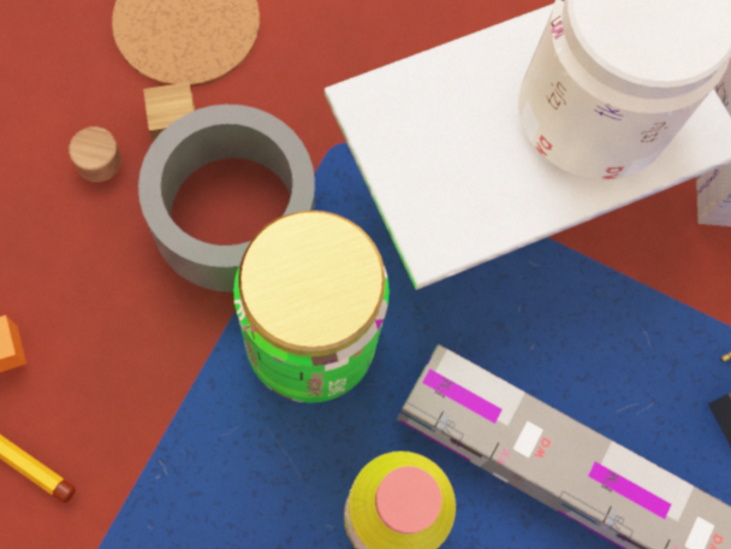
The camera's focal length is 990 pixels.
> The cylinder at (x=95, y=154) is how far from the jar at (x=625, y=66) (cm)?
32.0 centimetres
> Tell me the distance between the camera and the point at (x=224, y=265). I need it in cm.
55.0 centimetres
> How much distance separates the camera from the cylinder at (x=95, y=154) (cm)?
59.6 centimetres
